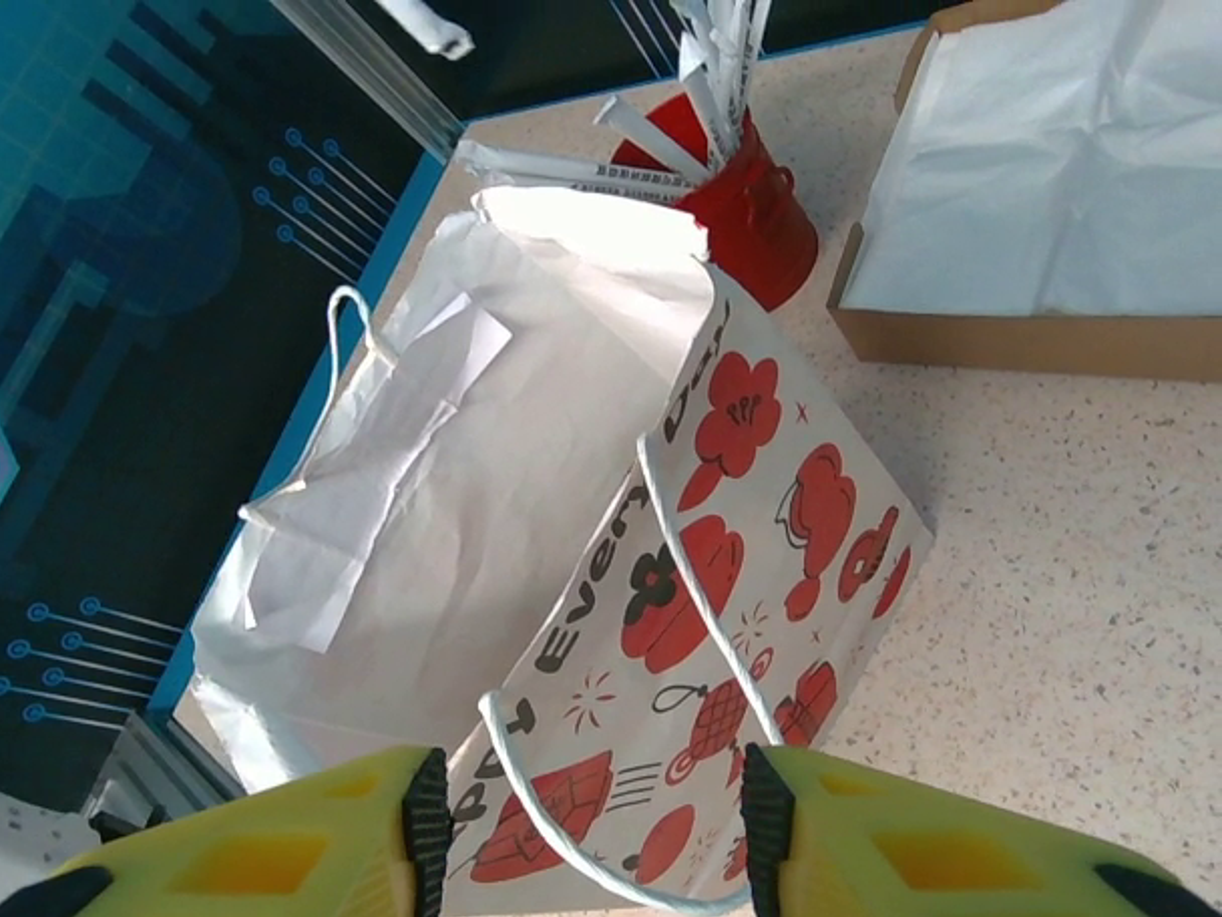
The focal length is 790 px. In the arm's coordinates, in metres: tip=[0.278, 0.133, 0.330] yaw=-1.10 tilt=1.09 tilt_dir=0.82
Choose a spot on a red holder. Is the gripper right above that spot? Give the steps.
Red holder: at (764, 242)
Where the gripper would land: (1029, 894)
Gap right in the image ≈ -0.044 m
Gap up in the image ≈ 0.353 m
Image right, in the arm's axes = (cos(yaw), sin(yaw)) = (cos(-1.10), sin(-1.10)) = (0.454, -0.891)
Image up, in the arm's axes = (-sin(yaw), cos(yaw)) = (0.891, 0.454)
Move = gap right × image right + gap up × image up = -0.044 × (0.454, -0.891) + 0.353 × (0.891, 0.454) = (0.295, 0.199) m
Goal = tip + move = (0.278, 0.133) + (0.295, 0.199) = (0.573, 0.332) m
Length of the move = √(0.295² + 0.199²) = 0.356 m
Lined up (within 0.02 m)? 0.356 ≥ 0.02, so no
